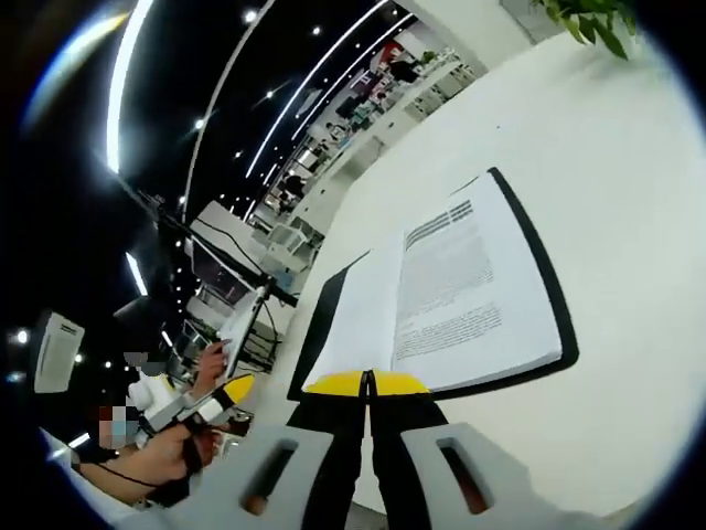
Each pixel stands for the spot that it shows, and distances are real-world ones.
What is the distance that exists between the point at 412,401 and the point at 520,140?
0.430 meters

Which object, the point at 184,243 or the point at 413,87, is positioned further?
the point at 184,243

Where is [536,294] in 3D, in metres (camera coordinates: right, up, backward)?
(0.153, -0.021, -0.162)

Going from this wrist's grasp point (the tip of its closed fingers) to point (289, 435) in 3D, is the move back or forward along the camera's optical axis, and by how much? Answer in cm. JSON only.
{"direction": "back", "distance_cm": 7.2}

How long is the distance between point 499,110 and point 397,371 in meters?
0.600

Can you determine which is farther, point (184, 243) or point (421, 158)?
point (184, 243)

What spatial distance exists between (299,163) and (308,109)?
1.678m

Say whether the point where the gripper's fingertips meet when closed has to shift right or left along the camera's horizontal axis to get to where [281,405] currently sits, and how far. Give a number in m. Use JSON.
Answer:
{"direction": "left", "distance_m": 0.178}

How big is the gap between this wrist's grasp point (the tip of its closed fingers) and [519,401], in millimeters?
129

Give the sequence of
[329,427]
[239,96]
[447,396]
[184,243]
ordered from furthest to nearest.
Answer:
[184,243] > [239,96] > [447,396] > [329,427]

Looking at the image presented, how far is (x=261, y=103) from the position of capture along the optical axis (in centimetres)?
333.8

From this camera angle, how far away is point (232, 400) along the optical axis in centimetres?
25.2

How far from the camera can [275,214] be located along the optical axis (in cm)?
516.4

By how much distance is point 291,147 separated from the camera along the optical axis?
5.283m

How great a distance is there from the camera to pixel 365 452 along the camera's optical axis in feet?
0.687

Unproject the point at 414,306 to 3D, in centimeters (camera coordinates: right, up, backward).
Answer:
(6.6, -4.7, -29.0)

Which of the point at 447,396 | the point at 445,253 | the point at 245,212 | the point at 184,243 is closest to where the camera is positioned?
the point at 447,396

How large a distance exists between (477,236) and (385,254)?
198 mm

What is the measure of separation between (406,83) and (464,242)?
324.7 centimetres

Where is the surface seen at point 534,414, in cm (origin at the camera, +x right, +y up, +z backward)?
(13.2, -11.1, -11.5)

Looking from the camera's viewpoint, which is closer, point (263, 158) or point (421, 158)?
point (421, 158)

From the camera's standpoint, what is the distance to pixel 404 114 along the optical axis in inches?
74.41

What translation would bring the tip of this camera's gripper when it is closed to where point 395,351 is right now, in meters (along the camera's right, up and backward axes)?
(0.036, -0.037, -0.143)

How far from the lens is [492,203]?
0.896 feet

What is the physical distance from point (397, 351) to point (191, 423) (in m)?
0.304

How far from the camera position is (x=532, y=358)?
137mm

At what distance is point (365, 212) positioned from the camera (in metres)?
0.702
